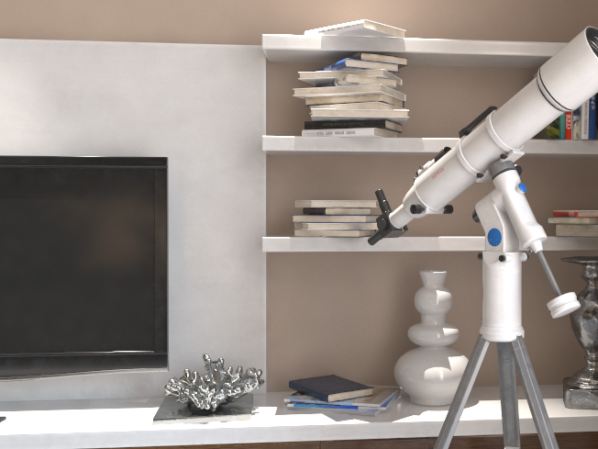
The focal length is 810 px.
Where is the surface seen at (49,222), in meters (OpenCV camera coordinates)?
(-0.77, -0.01, 2.75)

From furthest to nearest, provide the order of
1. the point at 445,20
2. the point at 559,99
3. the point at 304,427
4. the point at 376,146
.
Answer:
the point at 445,20, the point at 376,146, the point at 304,427, the point at 559,99

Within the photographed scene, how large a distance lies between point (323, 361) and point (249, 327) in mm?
287

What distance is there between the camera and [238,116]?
2.84 meters

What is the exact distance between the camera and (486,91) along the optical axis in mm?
2840

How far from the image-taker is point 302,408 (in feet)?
8.59

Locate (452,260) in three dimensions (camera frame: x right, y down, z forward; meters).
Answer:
(0.55, 0.13, 2.86)

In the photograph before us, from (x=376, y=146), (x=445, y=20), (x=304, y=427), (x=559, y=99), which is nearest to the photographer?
(x=559, y=99)

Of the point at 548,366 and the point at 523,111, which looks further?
the point at 548,366

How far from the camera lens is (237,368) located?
2737 mm

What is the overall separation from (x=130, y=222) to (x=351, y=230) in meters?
0.71

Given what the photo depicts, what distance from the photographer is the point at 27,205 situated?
2749 mm

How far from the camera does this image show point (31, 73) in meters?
2.88

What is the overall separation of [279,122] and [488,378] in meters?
1.18

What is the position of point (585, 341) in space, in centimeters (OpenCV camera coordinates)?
(93, 38, 252)

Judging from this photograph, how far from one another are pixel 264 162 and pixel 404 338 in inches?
31.0

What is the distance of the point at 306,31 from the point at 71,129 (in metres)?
0.85

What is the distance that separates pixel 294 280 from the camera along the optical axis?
9.48 feet

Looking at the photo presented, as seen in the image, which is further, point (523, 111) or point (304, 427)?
point (304, 427)

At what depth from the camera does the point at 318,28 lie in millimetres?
2656

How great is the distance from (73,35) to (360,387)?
153cm

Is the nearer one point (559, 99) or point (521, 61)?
point (559, 99)

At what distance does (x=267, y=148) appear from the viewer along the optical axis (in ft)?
8.72
